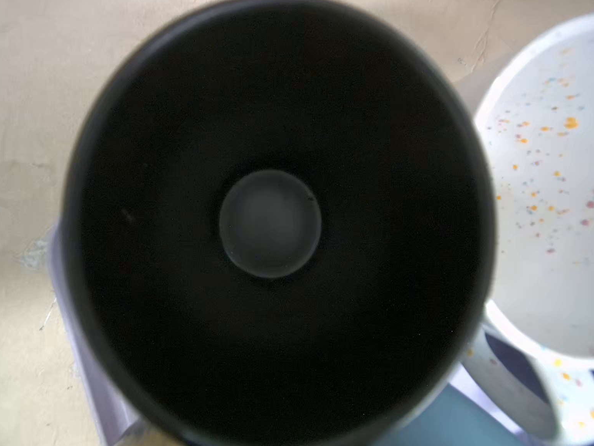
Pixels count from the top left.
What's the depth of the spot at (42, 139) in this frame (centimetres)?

It's roughly 13.4 cm from the lens.

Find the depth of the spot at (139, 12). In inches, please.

Looks like 5.4 in.

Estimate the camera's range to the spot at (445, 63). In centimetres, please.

Looks like 16.7 cm.

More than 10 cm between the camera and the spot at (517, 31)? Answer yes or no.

yes

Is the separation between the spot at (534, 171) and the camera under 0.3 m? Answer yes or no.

yes

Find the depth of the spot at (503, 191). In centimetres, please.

Around 13.6 cm.

